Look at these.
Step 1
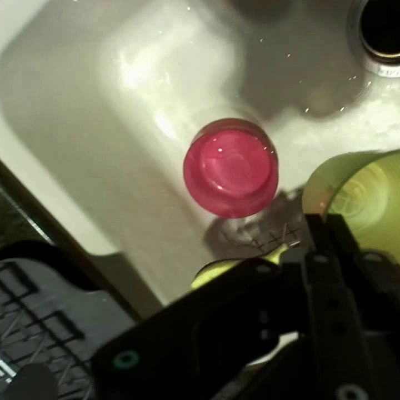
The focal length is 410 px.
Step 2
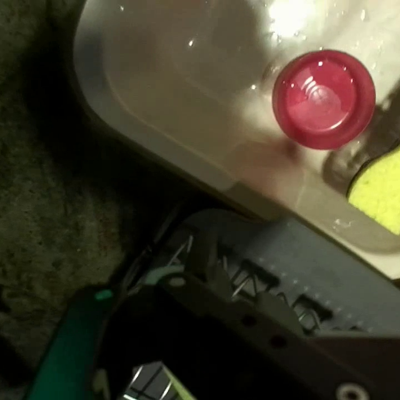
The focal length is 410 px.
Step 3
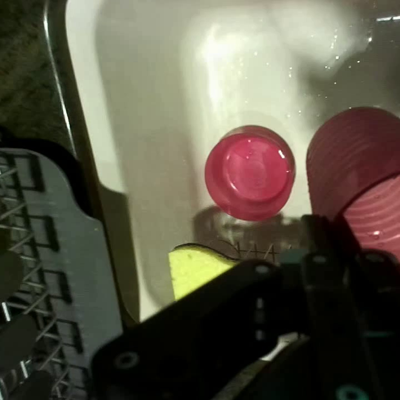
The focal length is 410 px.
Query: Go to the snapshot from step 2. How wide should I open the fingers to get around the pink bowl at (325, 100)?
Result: 13.0 cm, roughly.
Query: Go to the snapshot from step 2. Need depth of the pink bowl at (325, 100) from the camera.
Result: Depth: 53.9 cm.
